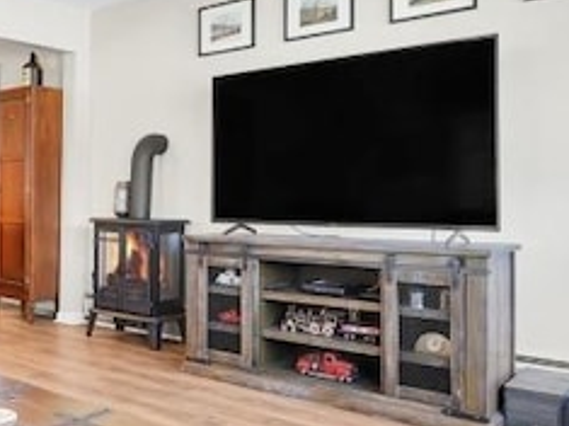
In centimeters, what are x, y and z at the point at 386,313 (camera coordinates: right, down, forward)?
(43, 46, 341)

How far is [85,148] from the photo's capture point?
201 inches

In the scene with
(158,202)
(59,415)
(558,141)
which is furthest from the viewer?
(158,202)

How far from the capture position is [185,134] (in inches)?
182

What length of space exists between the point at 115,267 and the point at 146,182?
2.00ft

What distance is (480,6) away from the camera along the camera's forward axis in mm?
3732

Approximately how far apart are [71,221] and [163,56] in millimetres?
1452

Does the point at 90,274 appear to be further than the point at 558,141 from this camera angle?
Yes

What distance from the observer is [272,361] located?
384 cm

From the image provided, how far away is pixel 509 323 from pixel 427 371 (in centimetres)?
44

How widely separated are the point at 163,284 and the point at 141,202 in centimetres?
58

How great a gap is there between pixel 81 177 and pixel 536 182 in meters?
3.05

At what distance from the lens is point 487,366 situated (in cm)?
319

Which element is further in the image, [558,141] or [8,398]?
[558,141]

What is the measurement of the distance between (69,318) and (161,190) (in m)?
1.33

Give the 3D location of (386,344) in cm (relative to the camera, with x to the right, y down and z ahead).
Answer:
(43, 60, 341)

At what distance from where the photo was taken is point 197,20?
15.1 ft

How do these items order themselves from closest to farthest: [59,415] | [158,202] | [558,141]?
[59,415] < [558,141] < [158,202]

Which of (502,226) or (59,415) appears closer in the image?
(59,415)

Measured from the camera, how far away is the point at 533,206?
362cm

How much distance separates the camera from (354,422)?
326 centimetres

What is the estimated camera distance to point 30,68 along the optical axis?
17.0 feet

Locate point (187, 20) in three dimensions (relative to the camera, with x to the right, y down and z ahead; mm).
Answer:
(-662, -1291, 4652)
